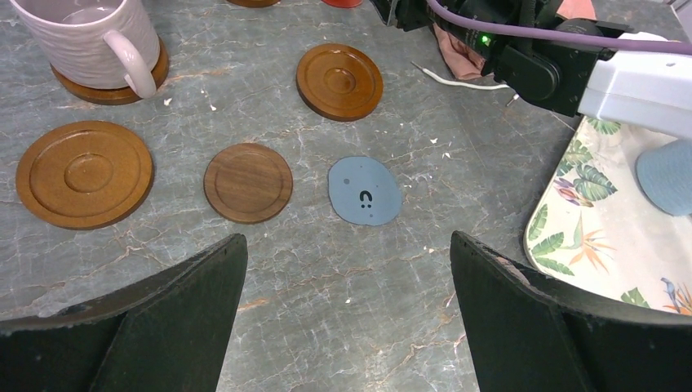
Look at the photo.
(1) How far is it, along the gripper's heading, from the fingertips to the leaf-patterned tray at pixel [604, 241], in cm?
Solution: Roughly 16.1 centimetres ahead of the tips.
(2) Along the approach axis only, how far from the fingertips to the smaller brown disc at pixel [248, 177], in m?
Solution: The smaller brown disc at pixel [248, 177] is 0.170 metres ahead.
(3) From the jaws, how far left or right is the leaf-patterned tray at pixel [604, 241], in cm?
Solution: About 33.1 centimetres to the right.
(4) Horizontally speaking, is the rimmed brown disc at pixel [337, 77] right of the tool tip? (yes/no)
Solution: no
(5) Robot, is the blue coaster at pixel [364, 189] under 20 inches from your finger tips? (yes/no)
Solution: yes
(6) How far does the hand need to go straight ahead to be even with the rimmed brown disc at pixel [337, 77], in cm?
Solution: 31.4 centimetres ahead.
